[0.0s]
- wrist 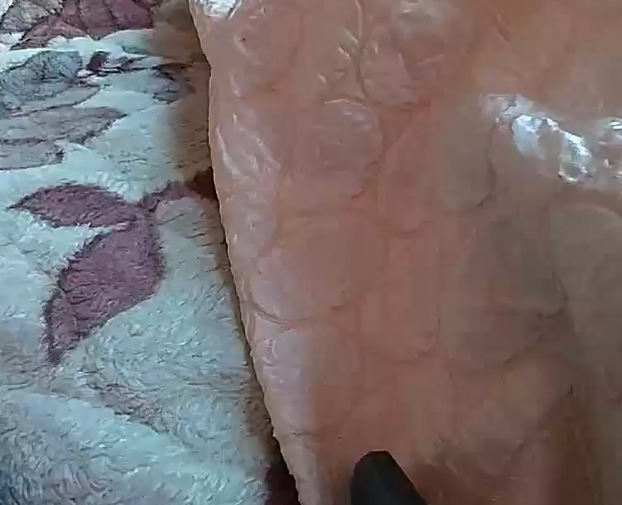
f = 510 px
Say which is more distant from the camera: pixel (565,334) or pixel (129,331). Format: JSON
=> {"result": "pixel (129,331)"}
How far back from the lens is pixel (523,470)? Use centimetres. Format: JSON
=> {"result_cm": 9.0}
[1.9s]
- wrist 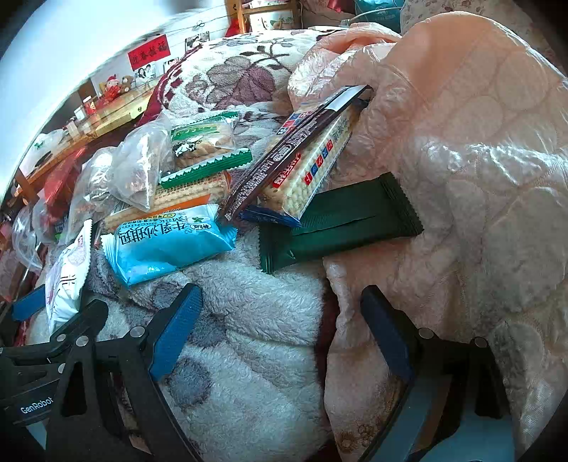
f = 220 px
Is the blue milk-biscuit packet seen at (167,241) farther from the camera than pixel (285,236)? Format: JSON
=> {"result": false}
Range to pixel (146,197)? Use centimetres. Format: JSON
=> {"result_cm": 11.0}
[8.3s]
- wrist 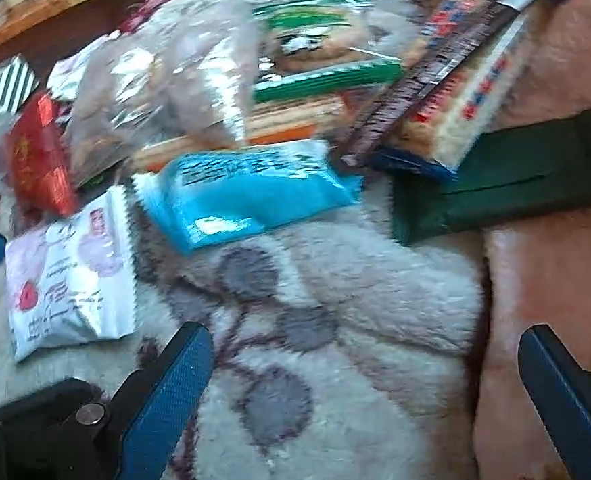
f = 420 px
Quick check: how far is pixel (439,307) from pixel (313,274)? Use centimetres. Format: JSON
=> {"result_cm": 4.5}
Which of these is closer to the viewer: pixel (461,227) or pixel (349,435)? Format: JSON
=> {"result": "pixel (349,435)"}
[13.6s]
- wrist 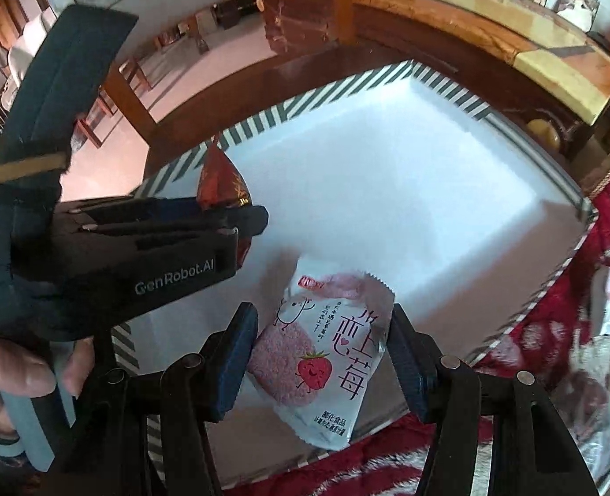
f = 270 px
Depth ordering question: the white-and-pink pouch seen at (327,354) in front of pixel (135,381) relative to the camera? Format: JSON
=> {"result": false}
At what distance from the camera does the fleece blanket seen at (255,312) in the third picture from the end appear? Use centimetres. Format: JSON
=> {"result_cm": 10.2}
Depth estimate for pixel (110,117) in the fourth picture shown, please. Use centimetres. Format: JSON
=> {"result_cm": 135.1}
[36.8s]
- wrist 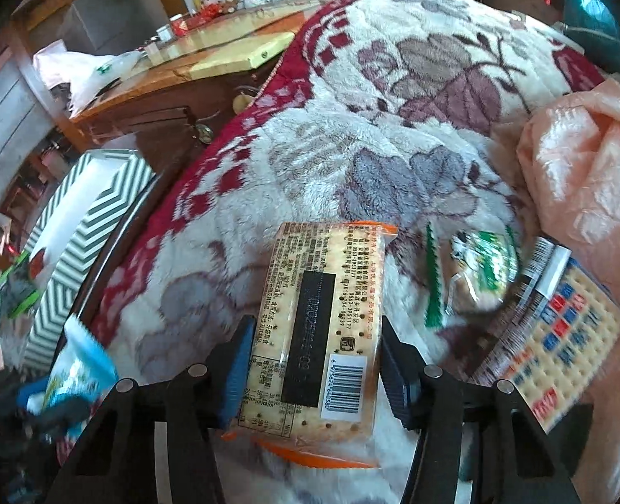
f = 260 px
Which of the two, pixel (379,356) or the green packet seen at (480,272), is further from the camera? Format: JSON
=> {"result": "green packet seen at (480,272)"}
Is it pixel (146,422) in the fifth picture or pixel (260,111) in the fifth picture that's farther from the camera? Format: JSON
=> {"result": "pixel (260,111) in the fifth picture"}
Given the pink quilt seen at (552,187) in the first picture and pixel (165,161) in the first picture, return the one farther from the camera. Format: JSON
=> {"result": "pixel (165,161) in the first picture"}
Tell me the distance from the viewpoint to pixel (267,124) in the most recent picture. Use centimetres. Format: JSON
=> {"result_cm": 23.9}
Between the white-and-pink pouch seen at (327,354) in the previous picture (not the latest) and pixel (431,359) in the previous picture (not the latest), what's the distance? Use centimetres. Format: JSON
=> {"result_cm": 4.2}
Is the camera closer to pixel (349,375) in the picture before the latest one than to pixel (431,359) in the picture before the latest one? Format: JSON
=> {"result": false}
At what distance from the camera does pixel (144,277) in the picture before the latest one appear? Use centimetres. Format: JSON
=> {"result_cm": 6.8}
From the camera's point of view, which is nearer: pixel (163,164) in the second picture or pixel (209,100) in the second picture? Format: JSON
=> {"result": "pixel (163,164) in the second picture"}
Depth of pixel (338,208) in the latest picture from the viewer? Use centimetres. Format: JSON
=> {"result_cm": 17.1}
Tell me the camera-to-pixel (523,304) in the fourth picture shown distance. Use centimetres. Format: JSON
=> {"result_cm": 12.3}
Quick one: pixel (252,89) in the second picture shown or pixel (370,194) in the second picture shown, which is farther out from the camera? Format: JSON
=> {"result": "pixel (252,89) in the second picture shown"}
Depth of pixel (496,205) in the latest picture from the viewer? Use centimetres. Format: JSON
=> {"result_cm": 16.5}
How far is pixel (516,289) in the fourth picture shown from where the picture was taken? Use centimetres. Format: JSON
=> {"result_cm": 13.1}
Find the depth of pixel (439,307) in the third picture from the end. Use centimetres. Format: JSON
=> {"result_cm": 13.3}
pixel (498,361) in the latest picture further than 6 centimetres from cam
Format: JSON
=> {"result": true}
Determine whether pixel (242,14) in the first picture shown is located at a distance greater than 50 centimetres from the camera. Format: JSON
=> {"result": false}
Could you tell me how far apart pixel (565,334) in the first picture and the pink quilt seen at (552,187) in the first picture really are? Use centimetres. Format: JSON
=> {"result_cm": 3.2}
